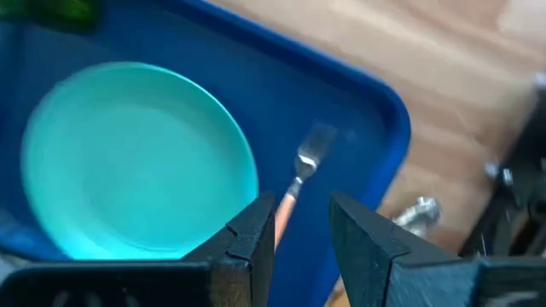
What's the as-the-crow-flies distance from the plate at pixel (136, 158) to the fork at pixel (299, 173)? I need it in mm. 194
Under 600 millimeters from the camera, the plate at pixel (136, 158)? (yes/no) yes
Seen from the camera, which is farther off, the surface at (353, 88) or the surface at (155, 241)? surface at (155, 241)
